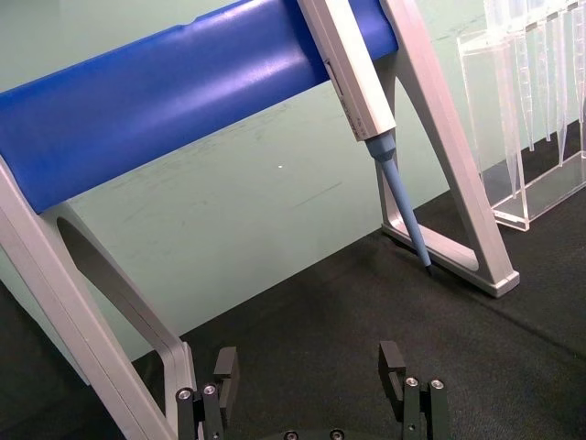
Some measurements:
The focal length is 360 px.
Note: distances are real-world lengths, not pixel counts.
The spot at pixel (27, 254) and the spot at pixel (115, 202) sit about 0.455 m from each other.
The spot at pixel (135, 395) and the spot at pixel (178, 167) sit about 0.478 m from each other.
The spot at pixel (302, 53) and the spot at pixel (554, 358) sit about 0.264 m from each other.
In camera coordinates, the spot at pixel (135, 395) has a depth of 0.232 m.
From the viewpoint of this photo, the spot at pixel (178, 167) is 0.651 m away.
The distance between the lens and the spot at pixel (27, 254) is 0.211 m.
